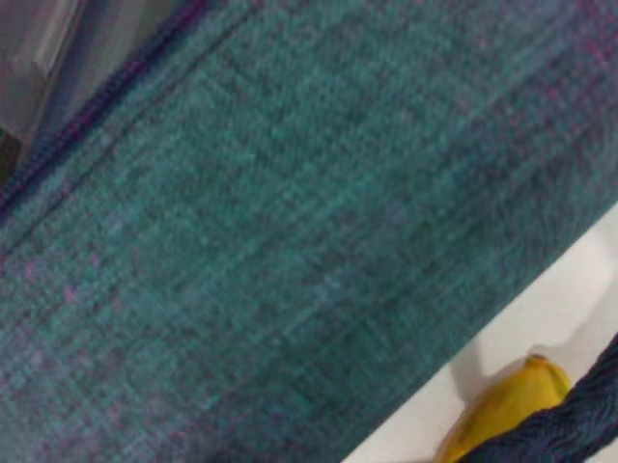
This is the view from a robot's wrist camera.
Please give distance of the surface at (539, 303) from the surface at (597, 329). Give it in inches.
I get 0.9 in.
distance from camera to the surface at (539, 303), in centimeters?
21.7 cm or so.
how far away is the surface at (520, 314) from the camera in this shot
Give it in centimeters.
21.7 cm.
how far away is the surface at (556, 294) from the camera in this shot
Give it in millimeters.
It's 216 mm away.
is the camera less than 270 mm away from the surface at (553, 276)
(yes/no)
yes
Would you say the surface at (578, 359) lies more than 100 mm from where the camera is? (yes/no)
yes
